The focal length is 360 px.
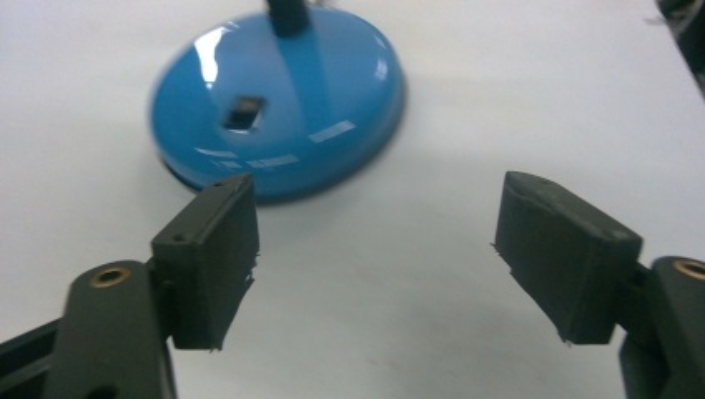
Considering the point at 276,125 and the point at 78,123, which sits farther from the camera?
the point at 78,123

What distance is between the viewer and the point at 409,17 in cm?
25.2

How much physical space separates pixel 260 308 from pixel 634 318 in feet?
0.390

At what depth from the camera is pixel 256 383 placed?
12.7cm

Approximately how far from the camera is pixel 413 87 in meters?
0.209

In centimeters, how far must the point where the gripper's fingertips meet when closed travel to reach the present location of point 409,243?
4.4

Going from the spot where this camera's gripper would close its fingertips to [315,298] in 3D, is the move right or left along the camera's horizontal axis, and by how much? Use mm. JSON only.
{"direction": "left", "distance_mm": 23}

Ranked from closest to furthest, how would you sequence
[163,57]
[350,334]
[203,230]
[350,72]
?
[203,230] < [350,334] < [350,72] < [163,57]

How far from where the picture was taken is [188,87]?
7.51 inches

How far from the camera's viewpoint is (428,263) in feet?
0.478

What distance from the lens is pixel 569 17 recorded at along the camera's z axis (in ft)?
0.760

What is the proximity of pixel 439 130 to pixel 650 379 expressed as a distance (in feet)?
0.467

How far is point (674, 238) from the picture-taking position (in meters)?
0.140

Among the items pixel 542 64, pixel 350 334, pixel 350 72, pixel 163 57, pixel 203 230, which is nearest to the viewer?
pixel 203 230

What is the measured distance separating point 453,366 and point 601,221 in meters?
0.075

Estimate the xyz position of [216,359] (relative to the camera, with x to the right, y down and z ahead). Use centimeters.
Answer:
(-5.0, 6.0, 13.3)

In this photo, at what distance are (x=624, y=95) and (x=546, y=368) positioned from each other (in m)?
0.151

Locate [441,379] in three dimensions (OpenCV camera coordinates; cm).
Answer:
(3.0, 6.1, 12.1)

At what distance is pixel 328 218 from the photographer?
0.164m

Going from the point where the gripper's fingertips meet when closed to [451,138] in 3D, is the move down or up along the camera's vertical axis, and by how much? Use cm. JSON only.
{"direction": "up", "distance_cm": 3.7}

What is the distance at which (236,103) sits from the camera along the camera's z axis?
0.177 meters

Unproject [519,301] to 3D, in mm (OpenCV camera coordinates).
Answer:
(62, 38, 133)

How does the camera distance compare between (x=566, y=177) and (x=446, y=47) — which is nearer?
(x=566, y=177)

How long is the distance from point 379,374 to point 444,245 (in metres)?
0.057

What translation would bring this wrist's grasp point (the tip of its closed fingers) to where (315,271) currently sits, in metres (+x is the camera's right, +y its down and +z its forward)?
(-0.024, 0.023, 0.037)

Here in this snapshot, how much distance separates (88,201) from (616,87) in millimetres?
284

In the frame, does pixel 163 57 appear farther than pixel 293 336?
Yes
